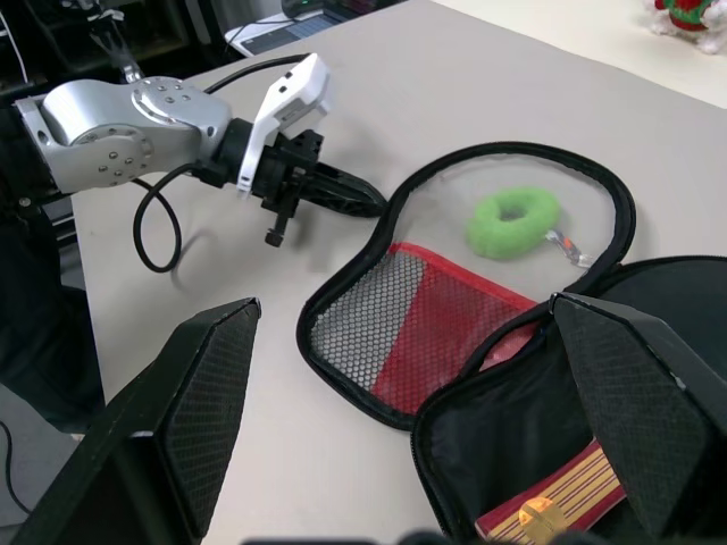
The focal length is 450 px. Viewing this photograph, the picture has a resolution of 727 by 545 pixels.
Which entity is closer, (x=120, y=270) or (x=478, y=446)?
(x=478, y=446)

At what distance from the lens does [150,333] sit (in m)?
0.32

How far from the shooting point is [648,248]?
1.020 ft

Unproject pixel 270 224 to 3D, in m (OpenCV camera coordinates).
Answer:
(-0.076, -0.042, 0.380)

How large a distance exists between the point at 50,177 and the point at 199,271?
4.65 inches

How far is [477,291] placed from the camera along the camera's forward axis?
30.6 cm

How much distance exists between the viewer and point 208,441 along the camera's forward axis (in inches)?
2.83

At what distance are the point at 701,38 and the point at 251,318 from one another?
0.62m

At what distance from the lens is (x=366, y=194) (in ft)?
1.21

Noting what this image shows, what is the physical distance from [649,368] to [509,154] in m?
0.36

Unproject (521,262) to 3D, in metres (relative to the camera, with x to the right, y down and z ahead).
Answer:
(0.115, -0.007, 0.318)

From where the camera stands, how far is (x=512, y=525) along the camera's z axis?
206mm

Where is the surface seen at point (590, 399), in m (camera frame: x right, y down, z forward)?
(0.046, 0.025, 0.089)

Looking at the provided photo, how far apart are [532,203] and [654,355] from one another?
294mm

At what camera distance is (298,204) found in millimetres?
392

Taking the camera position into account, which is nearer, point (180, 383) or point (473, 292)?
point (180, 383)

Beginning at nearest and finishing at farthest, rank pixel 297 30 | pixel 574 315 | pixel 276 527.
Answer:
pixel 574 315 → pixel 276 527 → pixel 297 30

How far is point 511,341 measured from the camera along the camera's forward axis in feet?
0.89

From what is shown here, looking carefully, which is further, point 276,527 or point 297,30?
point 297,30

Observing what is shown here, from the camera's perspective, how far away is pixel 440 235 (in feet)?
1.14

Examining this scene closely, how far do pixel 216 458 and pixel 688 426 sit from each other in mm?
72

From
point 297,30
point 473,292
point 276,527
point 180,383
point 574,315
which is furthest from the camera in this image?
point 297,30

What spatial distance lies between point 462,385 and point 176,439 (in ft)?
0.71
